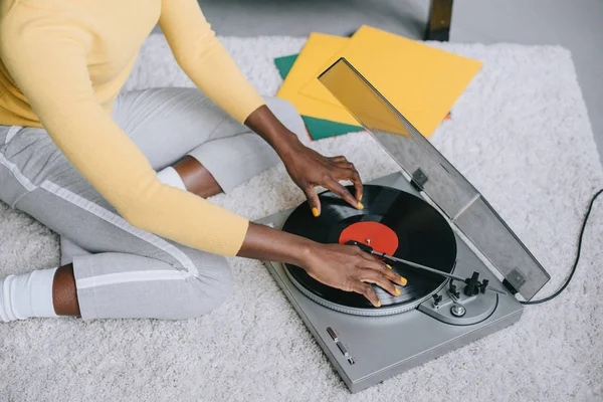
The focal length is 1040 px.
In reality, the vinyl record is 0.30 metres wide.
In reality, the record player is 0.40 metres wide.
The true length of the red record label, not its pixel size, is 0.09 metres.
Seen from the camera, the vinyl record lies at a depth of 1.78 metres.
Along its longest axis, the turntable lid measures 0.49 metres.
